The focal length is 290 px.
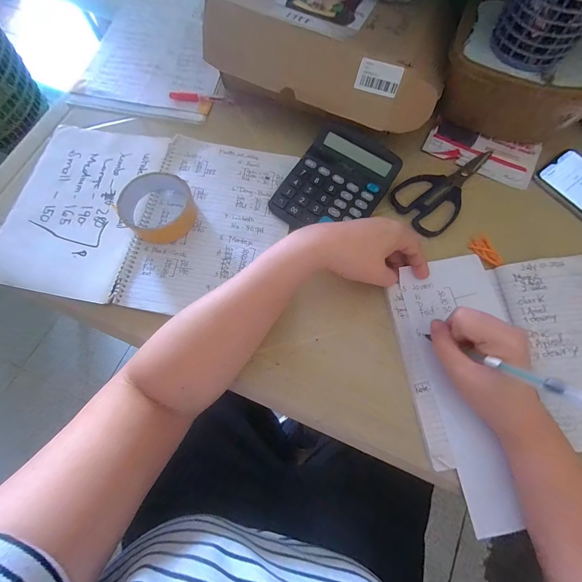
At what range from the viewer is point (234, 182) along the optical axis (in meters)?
0.391

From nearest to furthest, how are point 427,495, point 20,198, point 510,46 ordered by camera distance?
point 510,46 < point 20,198 < point 427,495

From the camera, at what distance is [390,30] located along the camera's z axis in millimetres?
348

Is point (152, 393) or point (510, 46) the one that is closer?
point (152, 393)

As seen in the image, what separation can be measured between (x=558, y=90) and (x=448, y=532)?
1.099 m

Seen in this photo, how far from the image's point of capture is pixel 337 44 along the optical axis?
0.337m

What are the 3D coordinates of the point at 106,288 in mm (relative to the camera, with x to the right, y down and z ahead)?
(-221, -2, 349)

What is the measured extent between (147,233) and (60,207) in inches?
5.47

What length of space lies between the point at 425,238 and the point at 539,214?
0.151 metres

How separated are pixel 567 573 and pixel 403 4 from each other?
2.042ft

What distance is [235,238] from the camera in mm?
366

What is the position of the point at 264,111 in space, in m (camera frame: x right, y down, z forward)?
(-0.036, -0.247, 0.400)

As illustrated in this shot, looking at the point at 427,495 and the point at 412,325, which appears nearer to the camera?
the point at 412,325

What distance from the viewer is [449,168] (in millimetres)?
397

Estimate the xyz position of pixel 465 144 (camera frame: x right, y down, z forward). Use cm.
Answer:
(24.8, -20.7, 41.2)

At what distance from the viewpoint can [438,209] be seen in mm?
377

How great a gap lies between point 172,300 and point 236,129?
267 millimetres

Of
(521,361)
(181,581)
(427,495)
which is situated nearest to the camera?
(181,581)

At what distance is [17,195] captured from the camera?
398 millimetres

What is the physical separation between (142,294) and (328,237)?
0.766ft

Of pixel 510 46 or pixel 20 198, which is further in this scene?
pixel 20 198

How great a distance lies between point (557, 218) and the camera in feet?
1.211

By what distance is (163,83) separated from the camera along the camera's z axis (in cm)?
44.6
